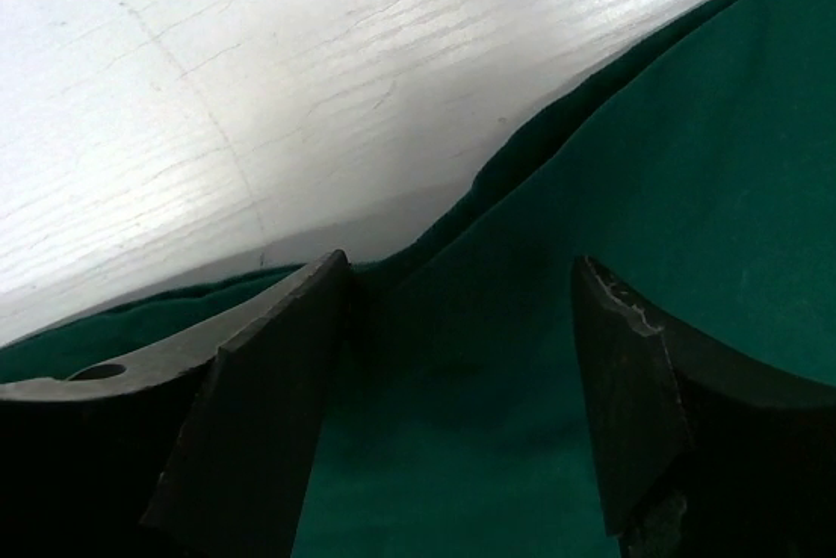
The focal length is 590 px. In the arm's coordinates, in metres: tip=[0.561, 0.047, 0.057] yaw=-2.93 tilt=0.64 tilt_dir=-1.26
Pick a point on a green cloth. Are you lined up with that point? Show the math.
Green cloth: pixel (761, 165)
Going straight down, the gripper lands at: (468, 239)
Error right in the image ~ 0.085 m
Error up in the image ~ 0.022 m
Image right, in the arm's axes = (cos(yaw), sin(yaw)) = (cos(-2.93), sin(-2.93)) = (-0.978, -0.210)
Image up, in the arm's axes = (-sin(yaw), cos(yaw)) = (0.210, -0.978)
Move = error right * image right + error up * image up = 0.085 * (-0.978, -0.210) + 0.022 * (0.210, -0.978) = (-0.079, -0.039) m
New position = tip + move = (0.561, 0.047) + (-0.079, -0.039) = (0.482, 0.008) m
Distance to move = sqrt((-0.079)**2 + (-0.039)**2) = 0.088 m
Lined up (within 0.02 m)? 0.088 >= 0.02, so no
